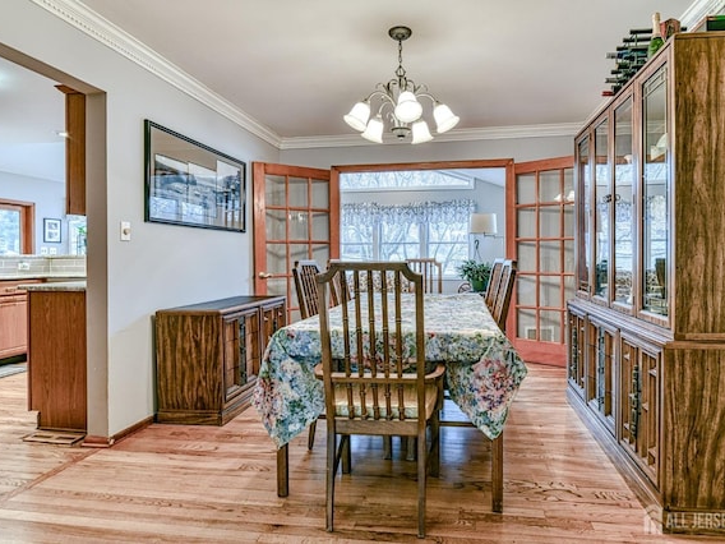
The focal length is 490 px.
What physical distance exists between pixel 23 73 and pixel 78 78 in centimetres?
118

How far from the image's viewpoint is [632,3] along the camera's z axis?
8.00ft

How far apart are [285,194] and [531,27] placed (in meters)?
2.81

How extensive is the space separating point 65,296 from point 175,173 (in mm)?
1059

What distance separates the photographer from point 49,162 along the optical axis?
661 cm

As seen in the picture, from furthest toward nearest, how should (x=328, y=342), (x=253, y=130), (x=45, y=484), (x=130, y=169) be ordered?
1. (x=253, y=130)
2. (x=130, y=169)
3. (x=45, y=484)
4. (x=328, y=342)

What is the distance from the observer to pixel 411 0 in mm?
2413

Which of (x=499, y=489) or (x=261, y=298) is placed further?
(x=261, y=298)

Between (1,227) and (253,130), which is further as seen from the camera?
(1,227)

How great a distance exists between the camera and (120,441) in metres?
2.82

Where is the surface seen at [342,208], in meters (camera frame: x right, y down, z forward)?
(-0.33, -1.07, 8.26)

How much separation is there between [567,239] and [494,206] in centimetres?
348

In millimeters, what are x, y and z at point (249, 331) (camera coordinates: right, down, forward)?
(-818, 431, 3541)

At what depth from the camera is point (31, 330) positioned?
119 inches

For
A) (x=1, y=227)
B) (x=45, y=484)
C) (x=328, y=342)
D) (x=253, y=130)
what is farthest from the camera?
(x=1, y=227)

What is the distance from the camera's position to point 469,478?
228 centimetres

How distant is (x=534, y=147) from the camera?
4.81 m

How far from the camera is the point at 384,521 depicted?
6.28ft

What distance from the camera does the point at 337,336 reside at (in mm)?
1985

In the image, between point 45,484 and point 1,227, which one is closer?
point 45,484

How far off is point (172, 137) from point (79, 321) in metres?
1.34

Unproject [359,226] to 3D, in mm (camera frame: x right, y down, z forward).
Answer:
(-52, -774, 8322)

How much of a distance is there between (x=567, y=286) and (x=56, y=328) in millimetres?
4113
